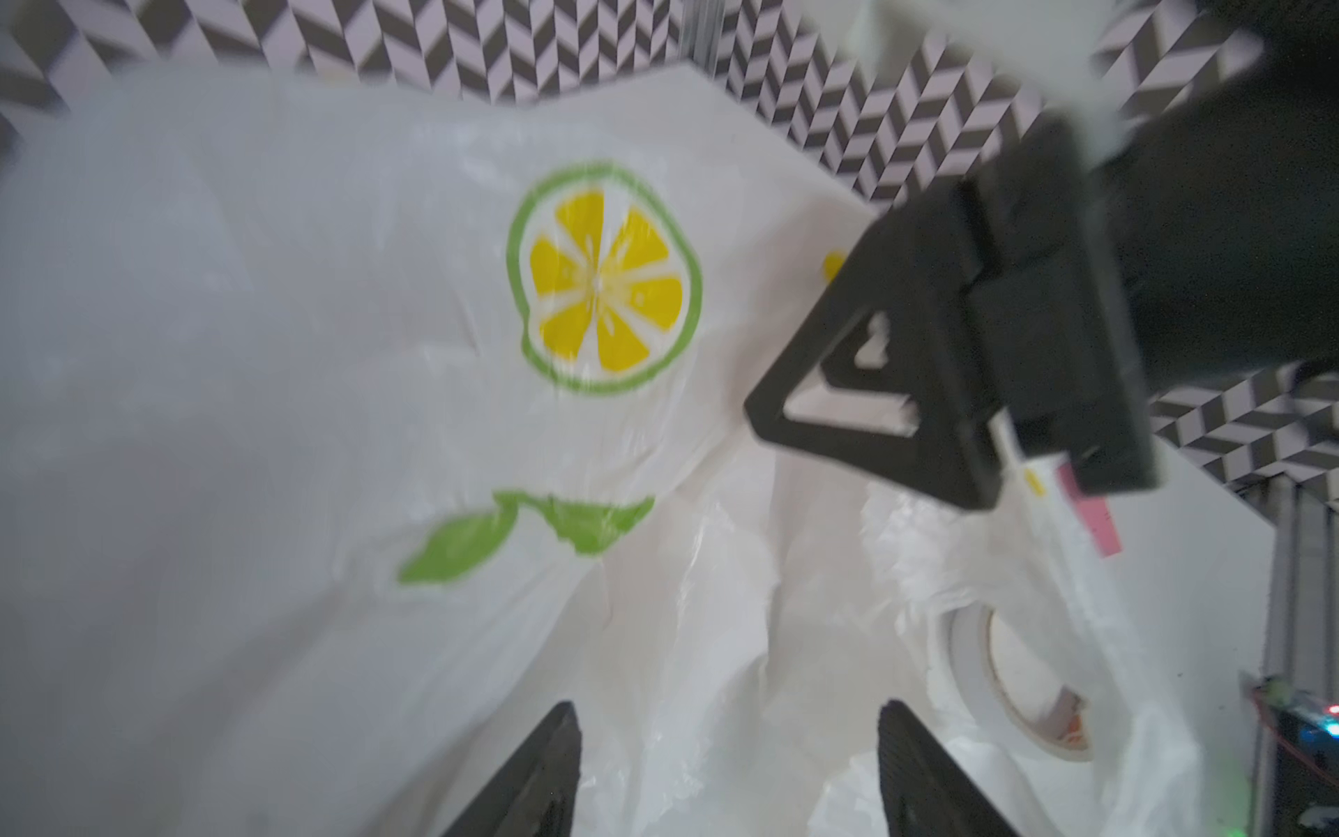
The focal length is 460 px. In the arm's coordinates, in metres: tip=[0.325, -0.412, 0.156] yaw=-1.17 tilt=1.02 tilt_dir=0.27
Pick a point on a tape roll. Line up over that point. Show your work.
Tape roll: at (1053, 734)
Spot straight below the gripper: (641, 739)
Error right in the picture ~ 0.225 m
Error up in the picture ~ 0.001 m
Picture right, in the arm's axes = (cos(yaw), sin(yaw)) = (cos(-1.17), sin(-1.17)) = (0.390, -0.921)
Picture up, in the arm's axes = (-sin(yaw), cos(yaw)) = (0.921, 0.390)
Move = error right * picture right + error up * picture up = 0.225 * (0.390, -0.921) + 0.001 * (0.921, 0.390) = (0.089, -0.207) m
Goal = tip + move = (0.325, -0.412) + (0.089, -0.207) = (0.414, -0.619) m
Length of the move = sqrt(0.089**2 + (-0.207)**2) = 0.225 m
Lined up to begin with (within 0.02 m)? 0.225 >= 0.02, so no
